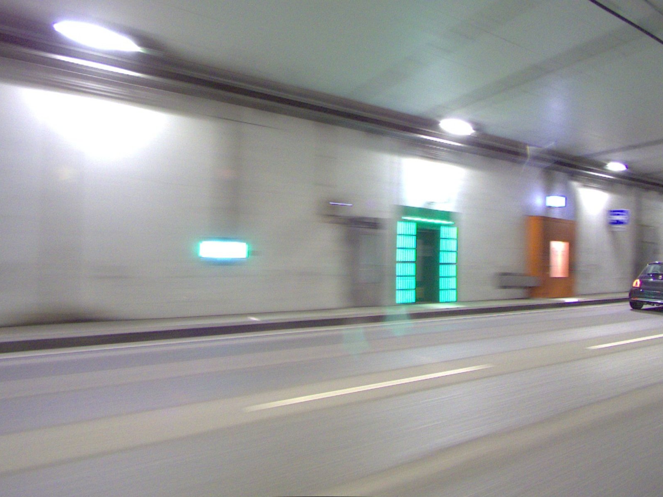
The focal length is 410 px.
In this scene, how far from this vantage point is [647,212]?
1889 centimetres

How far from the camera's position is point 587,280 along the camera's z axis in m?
16.1

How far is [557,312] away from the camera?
35.4ft

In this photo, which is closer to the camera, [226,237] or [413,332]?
[413,332]

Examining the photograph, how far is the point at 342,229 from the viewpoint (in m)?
10.1

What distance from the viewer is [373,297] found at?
1056 centimetres

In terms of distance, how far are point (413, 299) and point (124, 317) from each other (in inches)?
301

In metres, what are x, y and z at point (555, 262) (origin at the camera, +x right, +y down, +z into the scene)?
(7.97, 0.48, 14.61)

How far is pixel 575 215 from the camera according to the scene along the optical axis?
616 inches

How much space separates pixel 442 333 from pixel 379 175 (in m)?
4.63

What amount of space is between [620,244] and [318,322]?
51.3 ft

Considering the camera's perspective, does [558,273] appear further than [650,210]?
No

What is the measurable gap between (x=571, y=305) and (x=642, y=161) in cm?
747

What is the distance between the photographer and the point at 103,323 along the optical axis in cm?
727

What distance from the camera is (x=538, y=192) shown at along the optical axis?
1443 cm

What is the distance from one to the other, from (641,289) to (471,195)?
17.2 feet

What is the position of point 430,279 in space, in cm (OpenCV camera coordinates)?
(293, 89, 1206)

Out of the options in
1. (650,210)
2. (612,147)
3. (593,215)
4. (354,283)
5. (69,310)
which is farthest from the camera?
(650,210)

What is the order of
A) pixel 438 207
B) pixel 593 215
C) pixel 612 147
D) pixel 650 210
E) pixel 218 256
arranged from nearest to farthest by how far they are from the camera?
pixel 218 256 → pixel 438 207 → pixel 612 147 → pixel 593 215 → pixel 650 210

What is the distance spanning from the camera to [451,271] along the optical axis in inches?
478

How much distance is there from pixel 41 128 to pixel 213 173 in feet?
9.82

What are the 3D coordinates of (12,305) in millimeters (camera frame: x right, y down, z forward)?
(-5306, 910, 6687)

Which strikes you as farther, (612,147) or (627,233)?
(627,233)
